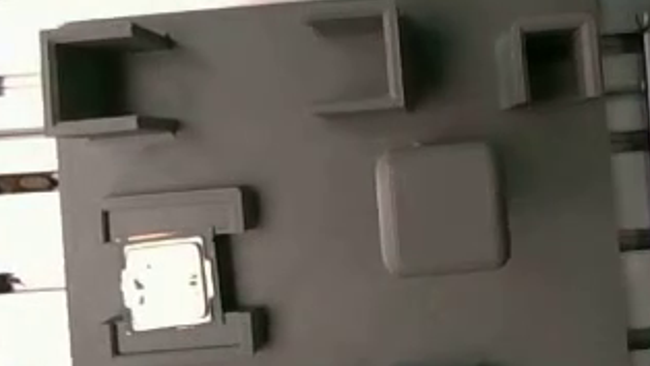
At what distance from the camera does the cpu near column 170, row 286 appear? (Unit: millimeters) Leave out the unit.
309
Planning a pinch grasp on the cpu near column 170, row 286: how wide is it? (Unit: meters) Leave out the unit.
0.034
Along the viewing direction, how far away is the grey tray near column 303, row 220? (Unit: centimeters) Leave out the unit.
32.4
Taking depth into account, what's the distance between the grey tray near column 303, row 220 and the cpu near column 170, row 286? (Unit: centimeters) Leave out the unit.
5.5
